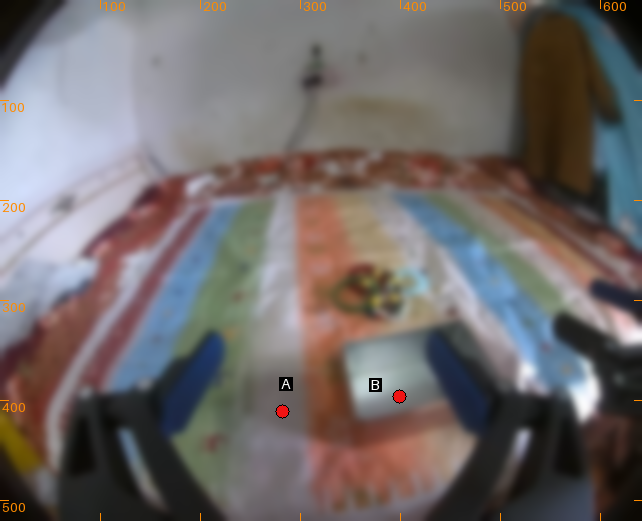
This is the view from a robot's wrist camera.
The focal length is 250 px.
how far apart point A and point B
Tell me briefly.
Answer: About 13 centimeters.
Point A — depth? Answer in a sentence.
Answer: The camera is 23 centimeters from point A.
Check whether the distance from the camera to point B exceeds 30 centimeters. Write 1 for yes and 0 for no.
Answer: 0
